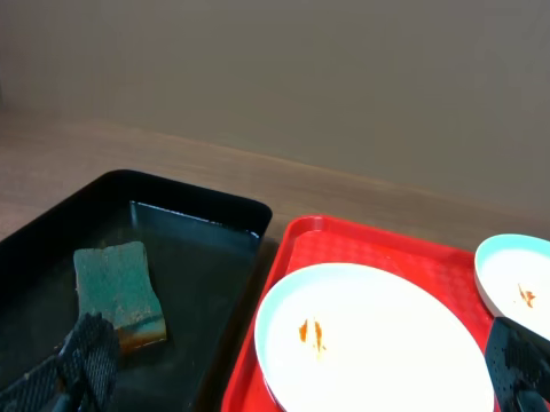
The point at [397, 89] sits 53.5 cm from the camera.
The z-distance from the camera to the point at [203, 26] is 53.4 cm.
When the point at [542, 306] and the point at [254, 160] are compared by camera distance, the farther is the point at [254, 160].
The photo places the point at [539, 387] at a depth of 7.0 cm.
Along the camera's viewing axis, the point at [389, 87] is 53.5 cm out.
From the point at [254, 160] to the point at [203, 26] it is 20.4 cm.
